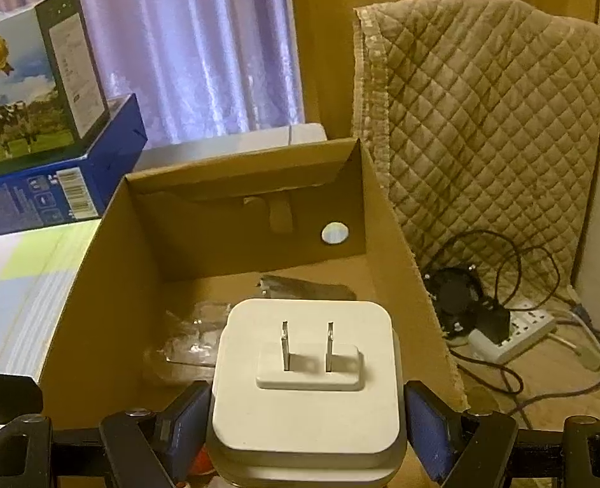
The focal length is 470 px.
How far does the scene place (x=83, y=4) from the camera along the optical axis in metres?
1.30

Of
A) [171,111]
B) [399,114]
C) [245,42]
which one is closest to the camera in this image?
[399,114]

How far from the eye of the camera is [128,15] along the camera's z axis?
1.36m

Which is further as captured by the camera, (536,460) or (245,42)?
(245,42)

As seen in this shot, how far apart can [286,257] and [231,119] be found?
119.5cm

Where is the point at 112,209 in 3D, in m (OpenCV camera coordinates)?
(-0.153, -0.030, 0.370)

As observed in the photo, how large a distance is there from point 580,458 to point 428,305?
0.571 feet

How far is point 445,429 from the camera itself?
3.77 inches

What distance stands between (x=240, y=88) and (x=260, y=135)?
0.85m

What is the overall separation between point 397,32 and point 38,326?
577mm

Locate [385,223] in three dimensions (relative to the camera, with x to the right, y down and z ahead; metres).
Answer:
(0.062, -0.015, 0.341)

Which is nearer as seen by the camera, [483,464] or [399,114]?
[483,464]

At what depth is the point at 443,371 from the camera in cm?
21.6

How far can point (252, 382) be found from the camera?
127mm

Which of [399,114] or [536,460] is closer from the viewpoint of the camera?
[536,460]

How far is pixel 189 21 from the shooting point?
4.486 feet

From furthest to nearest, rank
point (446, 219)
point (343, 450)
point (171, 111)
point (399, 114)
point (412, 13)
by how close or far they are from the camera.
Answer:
1. point (171, 111)
2. point (446, 219)
3. point (399, 114)
4. point (412, 13)
5. point (343, 450)

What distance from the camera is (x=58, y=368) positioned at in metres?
0.25

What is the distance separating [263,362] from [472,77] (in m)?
0.64

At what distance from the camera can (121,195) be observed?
1.287ft

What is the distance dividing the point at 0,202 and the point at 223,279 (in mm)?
370

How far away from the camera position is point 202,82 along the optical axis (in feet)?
4.90

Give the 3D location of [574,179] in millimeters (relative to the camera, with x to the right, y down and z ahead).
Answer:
(470, -118, 721)
